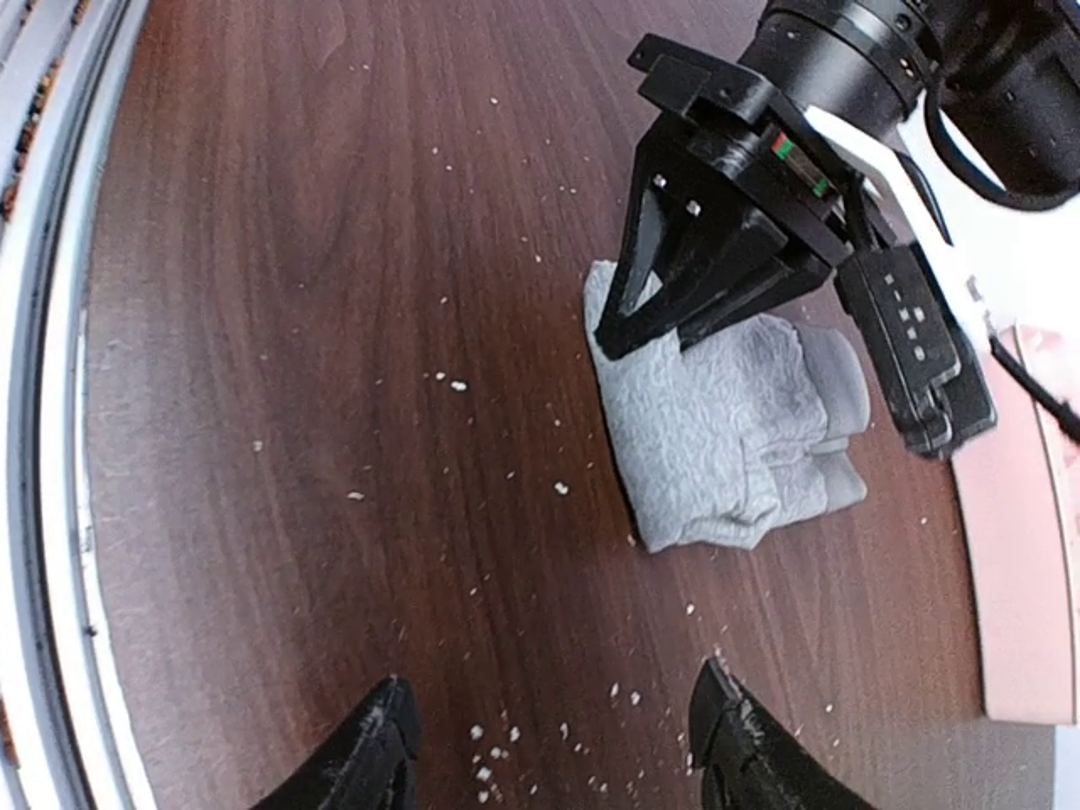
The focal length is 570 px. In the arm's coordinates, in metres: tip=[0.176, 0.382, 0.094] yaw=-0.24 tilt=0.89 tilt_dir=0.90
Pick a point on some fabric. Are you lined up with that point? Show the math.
Fabric: at (729, 442)
Going straight down, the gripper lands at: (434, 666)
Offset right in the image: about 0.085 m
Offset up in the image: about 0.070 m
Image right, in the arm's axes = (cos(yaw), sin(yaw)) = (cos(-0.24), sin(-0.24)) = (0.971, -0.238)
Image up, in the arm's axes = (-sin(yaw), cos(yaw)) = (0.238, 0.971)
Move = offset right * image right + offset up * image up = 0.085 * (0.971, -0.238) + 0.070 * (0.238, 0.971) = (0.099, 0.048) m
Target = tip + move = (0.176, 0.382) + (0.099, 0.048) = (0.275, 0.430) m
Distance to move = sqrt(0.099^2 + 0.048^2) = 0.110 m
Lined up (within 0.02 m)? 0.110 >= 0.02, so no
